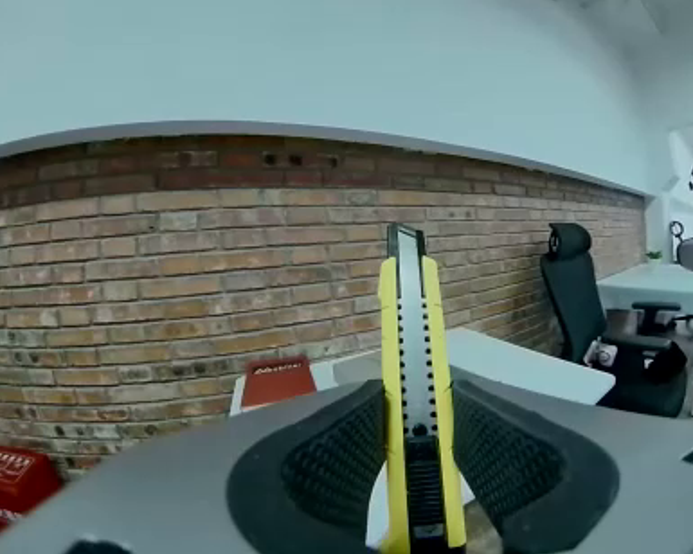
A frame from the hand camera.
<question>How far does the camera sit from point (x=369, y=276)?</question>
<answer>About 86.1 centimetres</answer>
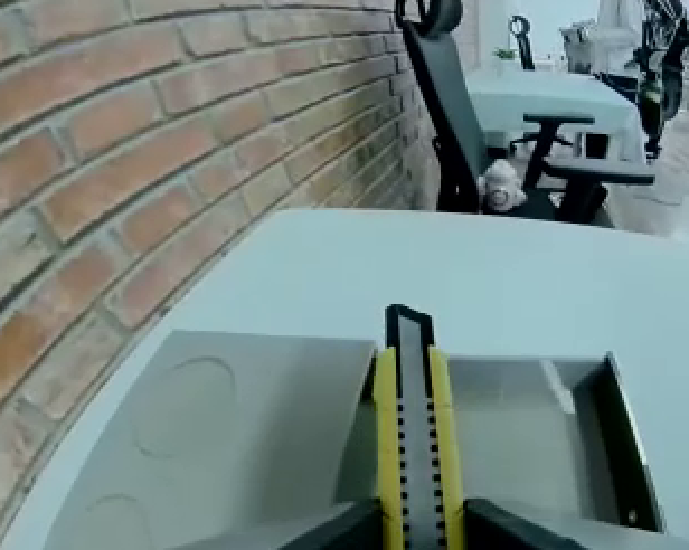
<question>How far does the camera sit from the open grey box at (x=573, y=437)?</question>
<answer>About 16.4 centimetres</answer>
